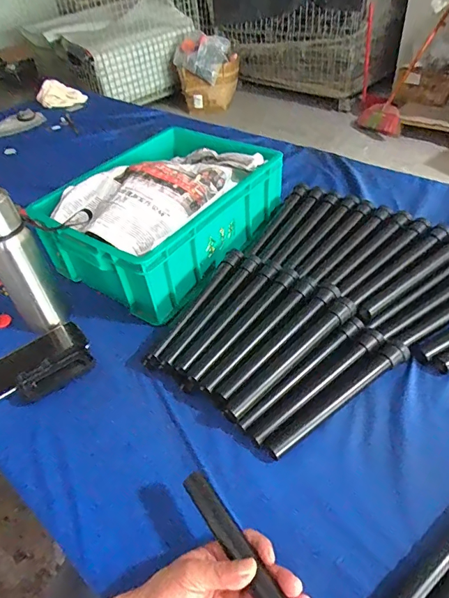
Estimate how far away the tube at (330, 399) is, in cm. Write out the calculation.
Endpoints: (268, 448), (404, 345)
Actual size ≈ 22.9 cm
Size in pixels = √((404 - 268)² + (448 - 345)²) = 171 px
Focal length ≈ 410 px
Depth = focal length · actual size / size in pixels = 410 · 22.9 / 171 = 54.9 cm
